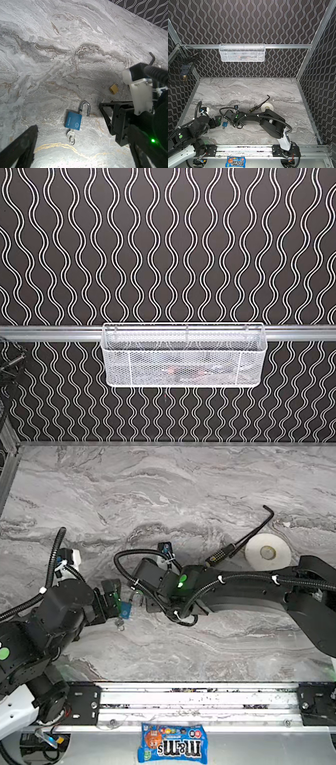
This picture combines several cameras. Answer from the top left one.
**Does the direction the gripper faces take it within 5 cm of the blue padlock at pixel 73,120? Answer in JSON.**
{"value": false}

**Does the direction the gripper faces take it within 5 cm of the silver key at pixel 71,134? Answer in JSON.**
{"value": false}

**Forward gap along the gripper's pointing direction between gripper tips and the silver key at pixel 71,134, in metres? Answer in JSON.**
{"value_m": 0.084}

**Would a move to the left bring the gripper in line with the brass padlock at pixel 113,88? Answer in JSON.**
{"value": false}

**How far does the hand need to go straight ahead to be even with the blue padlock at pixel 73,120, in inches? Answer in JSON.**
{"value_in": 4.0}

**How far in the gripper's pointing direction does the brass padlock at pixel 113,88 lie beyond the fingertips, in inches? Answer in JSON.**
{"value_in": 8.0}

